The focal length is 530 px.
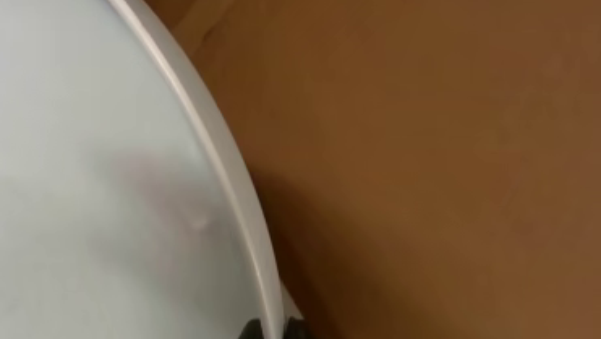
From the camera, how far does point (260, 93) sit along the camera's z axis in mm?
423

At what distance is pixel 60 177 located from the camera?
122 mm

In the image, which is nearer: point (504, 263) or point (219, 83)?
point (504, 263)

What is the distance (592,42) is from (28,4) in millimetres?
269

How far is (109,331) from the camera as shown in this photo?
0.428 feet

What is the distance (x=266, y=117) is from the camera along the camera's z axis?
0.425m

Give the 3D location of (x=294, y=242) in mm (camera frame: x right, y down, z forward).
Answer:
(-6, 60, 437)

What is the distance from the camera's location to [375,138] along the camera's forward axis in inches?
14.49

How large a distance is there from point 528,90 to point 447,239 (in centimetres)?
10.9

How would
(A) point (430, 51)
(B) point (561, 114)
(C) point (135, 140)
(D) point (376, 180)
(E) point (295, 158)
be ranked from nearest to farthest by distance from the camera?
(C) point (135, 140), (B) point (561, 114), (A) point (430, 51), (D) point (376, 180), (E) point (295, 158)

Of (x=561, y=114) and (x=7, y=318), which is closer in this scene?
(x=7, y=318)

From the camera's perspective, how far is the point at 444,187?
1.133ft

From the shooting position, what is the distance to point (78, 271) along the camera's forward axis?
0.129 meters

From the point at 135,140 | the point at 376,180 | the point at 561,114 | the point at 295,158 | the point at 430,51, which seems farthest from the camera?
the point at 295,158

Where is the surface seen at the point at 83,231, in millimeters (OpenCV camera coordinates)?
(-52, 15, 124)

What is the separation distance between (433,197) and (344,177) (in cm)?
6.9

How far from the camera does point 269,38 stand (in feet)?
1.327

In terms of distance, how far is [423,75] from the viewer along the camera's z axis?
0.336 metres

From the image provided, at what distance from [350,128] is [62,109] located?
27.8 cm

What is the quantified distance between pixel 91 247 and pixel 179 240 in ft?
0.088

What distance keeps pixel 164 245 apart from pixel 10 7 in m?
0.062

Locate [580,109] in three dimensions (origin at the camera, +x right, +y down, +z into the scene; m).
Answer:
(0.150, -0.032, 0.287)

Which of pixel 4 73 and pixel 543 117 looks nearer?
pixel 4 73
